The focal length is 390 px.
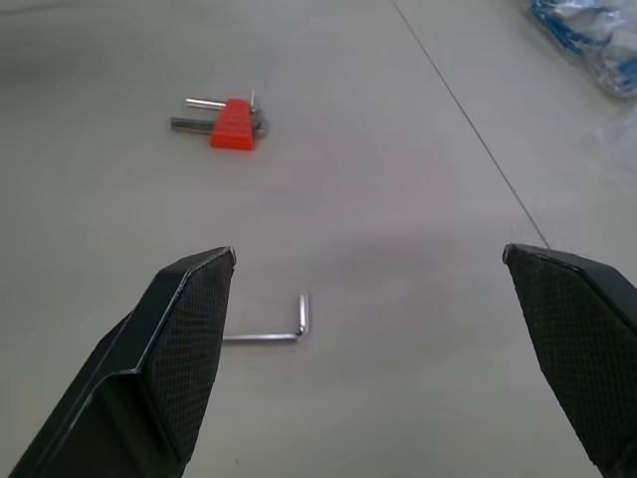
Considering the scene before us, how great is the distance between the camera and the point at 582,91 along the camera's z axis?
15.55 inches

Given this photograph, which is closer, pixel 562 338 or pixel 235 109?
pixel 562 338

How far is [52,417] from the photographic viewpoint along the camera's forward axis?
53mm

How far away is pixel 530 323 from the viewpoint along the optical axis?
0.090 meters

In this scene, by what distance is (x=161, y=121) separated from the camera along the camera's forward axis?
283mm

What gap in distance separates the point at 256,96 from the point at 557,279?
0.918 feet

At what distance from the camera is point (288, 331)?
211mm

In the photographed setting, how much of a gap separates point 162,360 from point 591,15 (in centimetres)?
54.7

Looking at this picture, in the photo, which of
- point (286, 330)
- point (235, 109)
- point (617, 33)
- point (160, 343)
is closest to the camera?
point (160, 343)

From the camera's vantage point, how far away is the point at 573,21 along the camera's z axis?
41.1 centimetres

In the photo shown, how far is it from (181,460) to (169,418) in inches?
0.40

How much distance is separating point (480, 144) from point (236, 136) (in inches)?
7.99

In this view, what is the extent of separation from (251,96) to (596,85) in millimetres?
355

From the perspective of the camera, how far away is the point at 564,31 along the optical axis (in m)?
0.408

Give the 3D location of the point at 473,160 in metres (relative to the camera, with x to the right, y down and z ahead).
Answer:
(0.129, -0.063, 0.319)

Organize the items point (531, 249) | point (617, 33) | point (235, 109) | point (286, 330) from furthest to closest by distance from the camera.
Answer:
point (617, 33), point (235, 109), point (286, 330), point (531, 249)

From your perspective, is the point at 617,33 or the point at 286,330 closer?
the point at 286,330

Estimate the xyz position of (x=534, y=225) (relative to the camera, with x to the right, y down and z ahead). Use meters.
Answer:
(0.164, -0.009, 0.291)

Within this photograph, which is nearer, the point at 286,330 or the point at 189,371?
the point at 189,371

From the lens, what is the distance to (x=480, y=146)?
1.083 feet

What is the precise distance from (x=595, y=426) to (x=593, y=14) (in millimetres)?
513

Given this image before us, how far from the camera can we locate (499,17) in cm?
45.5

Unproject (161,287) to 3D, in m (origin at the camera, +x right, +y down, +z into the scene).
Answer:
(-0.028, 0.009, 0.071)
